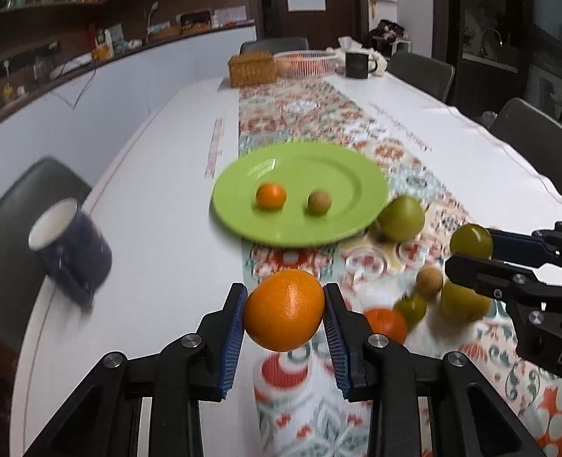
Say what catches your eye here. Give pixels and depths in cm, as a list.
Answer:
- dark blue mug (71,249): 21.3 cm
- small brownish fruit (319,202): 29.3 cm
- wicker box (252,69): 78.6 cm
- big green fruit (401,217): 24.4 cm
- green plate (331,170): 37.1 cm
- black mug (357,65): 78.6 cm

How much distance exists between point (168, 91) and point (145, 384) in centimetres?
208.5

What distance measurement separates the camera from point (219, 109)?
659 mm

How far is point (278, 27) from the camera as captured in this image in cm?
184.6

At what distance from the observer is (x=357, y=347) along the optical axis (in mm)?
78

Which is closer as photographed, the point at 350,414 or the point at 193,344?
the point at 193,344

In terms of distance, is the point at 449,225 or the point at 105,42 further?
the point at 105,42

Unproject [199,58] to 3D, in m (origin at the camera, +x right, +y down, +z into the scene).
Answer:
(-0.579, -1.199, 1.564)

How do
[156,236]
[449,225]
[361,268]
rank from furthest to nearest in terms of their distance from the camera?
[156,236]
[449,225]
[361,268]

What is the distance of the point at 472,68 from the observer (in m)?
1.446

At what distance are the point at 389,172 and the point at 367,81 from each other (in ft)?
2.043

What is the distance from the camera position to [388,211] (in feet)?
0.831

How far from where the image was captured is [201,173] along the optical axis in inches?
16.22

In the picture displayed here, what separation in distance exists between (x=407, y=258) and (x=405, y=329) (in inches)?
3.95

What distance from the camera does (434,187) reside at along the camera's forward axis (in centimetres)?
33.6

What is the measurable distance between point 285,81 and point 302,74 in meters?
0.082

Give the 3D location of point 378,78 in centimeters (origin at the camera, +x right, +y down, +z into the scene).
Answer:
(35.9, -55.1, 83.6)

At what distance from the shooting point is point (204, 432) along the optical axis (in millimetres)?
152
